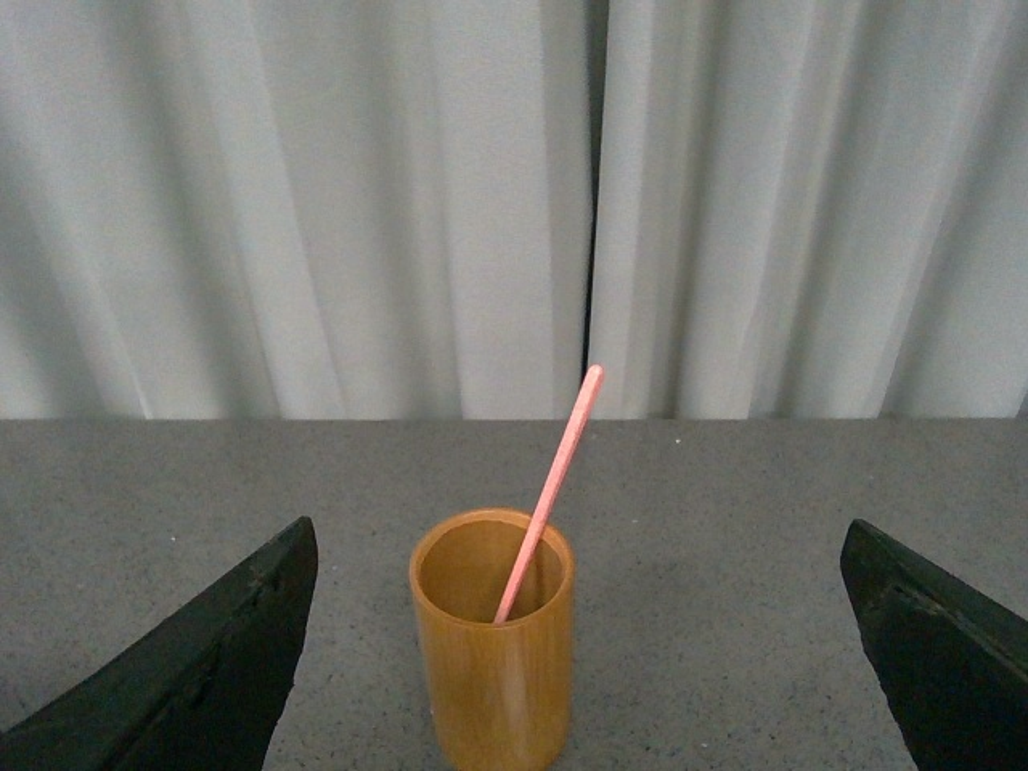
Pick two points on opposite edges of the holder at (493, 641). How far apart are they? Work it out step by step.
True size ≈ 7.3 cm
Opposite edges: (420, 639), (571, 639)
Apparent size = 571 − 420 = 151 px
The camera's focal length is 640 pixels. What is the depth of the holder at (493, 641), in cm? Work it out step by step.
Depth = focal length × true size / apparent size = 640 × 7.3 / 151 = 30.9 cm
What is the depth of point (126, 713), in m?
0.062
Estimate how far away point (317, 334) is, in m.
0.619
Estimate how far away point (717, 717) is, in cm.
37.4
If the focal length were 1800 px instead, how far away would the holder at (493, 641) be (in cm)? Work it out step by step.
Depth = focal length × true size / apparent size = 1800 × 7.3 / 151 = 87.0 cm
